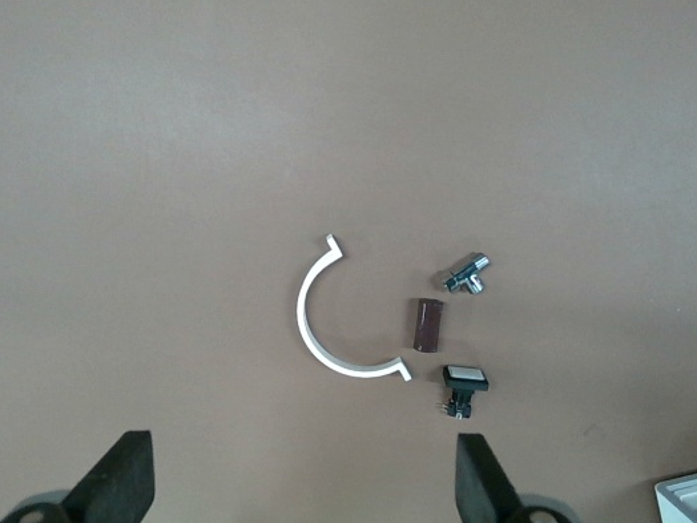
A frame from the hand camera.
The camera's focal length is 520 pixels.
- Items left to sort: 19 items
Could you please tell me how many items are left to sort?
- 19 items
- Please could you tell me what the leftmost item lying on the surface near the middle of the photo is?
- A curved white half-ring piece
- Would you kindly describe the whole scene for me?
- The camera looks down at a plain greyish-brown surface with a few small items grouped near the middle, including a curved white piece, a dark brown cylinder-like piece, a shiny metal fitting and a small black part with a pale top. Two dark gripper fingers reach in from the bottom edge. Part of a pale object with a grey rim shows in the lower right corner.
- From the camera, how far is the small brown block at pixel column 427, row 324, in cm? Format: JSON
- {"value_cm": 61.8}
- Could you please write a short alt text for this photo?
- A few small parts lie on a plain greyish-brown surface, with dark gripper fingers at the bottom edge.
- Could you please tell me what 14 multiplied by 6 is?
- 14 multiplied by 6 is 84.
